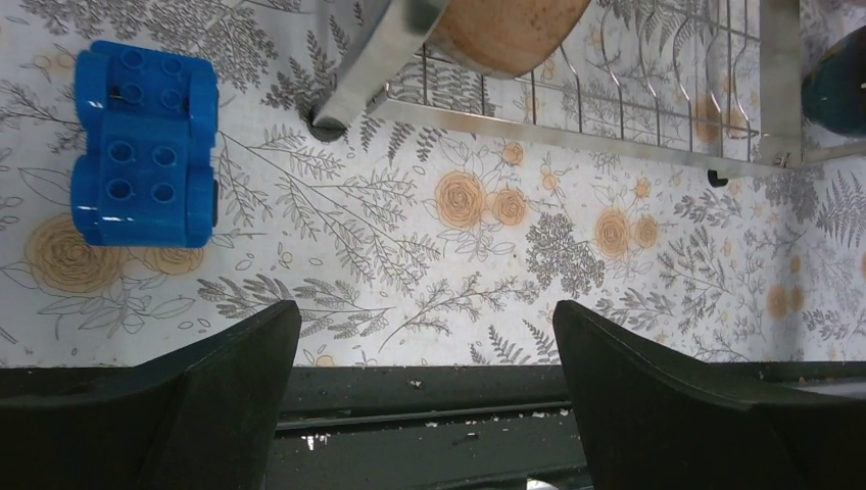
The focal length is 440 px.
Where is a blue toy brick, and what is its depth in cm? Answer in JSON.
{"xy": [145, 91], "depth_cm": 20.5}
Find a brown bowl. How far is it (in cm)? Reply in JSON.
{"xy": [497, 36], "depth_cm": 18.2}
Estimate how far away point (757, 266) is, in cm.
45.8
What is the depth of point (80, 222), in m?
0.188
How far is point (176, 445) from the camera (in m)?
0.077
